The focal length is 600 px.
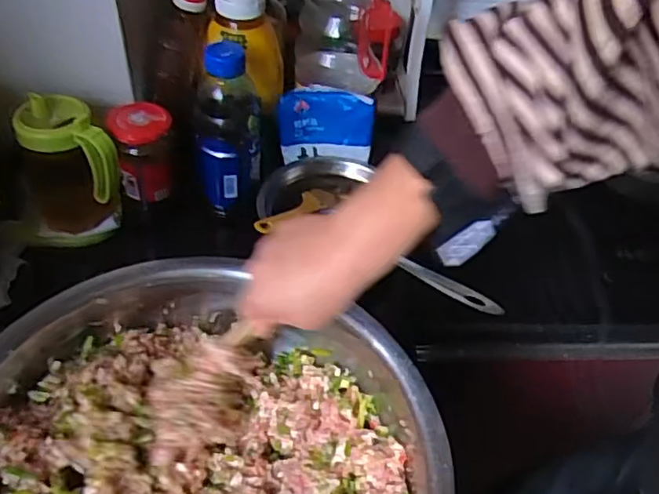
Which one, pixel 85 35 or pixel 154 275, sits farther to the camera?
pixel 85 35

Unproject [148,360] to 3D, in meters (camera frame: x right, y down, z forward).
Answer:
(-0.152, 0.095, 0.505)

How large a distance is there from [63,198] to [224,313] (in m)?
0.249

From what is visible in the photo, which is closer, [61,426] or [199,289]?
[61,426]

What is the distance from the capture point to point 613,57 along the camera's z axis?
0.316 m

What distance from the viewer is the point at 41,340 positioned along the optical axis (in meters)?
0.508

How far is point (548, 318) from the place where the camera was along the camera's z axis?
655mm

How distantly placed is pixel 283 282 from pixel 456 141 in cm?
17.1

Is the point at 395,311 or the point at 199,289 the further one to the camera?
the point at 395,311

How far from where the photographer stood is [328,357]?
542mm

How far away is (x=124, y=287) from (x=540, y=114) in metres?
0.355

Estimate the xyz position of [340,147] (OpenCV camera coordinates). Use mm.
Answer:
(13, -119, 722)

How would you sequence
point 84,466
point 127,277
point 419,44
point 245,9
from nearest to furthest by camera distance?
point 84,466 < point 127,277 < point 245,9 < point 419,44

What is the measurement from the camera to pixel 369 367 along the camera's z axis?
0.534 metres

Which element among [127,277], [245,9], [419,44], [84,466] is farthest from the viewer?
[419,44]

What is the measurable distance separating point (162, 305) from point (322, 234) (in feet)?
0.615

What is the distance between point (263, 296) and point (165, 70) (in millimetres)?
323

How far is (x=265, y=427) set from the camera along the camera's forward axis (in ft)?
1.659

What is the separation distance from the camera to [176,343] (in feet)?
1.778

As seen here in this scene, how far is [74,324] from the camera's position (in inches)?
20.35

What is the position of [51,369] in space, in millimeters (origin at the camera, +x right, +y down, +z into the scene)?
(-227, 100, 492)

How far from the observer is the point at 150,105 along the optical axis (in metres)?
0.632

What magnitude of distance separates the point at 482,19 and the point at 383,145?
505 millimetres
